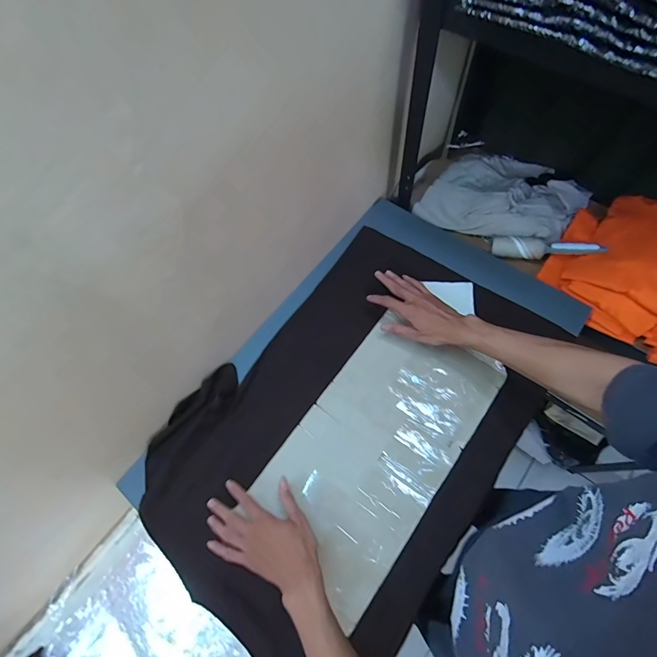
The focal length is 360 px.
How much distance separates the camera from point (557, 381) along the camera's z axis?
19.15 inches

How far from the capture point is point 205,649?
2.133 ft

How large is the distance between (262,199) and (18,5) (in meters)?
0.471

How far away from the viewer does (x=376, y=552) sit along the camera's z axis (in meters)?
0.568

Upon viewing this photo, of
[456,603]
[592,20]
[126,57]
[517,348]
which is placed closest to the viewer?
[592,20]

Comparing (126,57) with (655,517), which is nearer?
(655,517)

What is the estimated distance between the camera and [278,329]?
82.0 centimetres

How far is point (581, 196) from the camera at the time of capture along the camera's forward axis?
2.883 feet

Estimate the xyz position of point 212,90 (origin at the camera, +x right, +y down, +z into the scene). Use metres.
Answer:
(-0.219, -0.450, 0.676)

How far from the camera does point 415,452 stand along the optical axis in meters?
0.630

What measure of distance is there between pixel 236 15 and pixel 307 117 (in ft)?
0.600

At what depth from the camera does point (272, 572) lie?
0.497 metres

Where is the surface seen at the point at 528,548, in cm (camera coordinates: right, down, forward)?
(22.1, 24.3, 39.5)

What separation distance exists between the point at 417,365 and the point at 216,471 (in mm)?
435

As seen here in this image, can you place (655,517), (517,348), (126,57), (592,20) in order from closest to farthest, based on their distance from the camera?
(655,517)
(592,20)
(517,348)
(126,57)

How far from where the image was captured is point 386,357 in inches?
27.77

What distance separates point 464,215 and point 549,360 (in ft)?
1.591

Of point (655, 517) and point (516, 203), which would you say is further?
point (516, 203)

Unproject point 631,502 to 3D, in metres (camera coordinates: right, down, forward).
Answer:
(0.269, 0.155, 0.318)

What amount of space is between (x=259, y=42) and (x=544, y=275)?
72.9cm

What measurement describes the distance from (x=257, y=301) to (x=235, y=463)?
35.3 cm

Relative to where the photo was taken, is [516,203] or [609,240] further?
[516,203]

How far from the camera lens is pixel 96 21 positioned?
612 mm
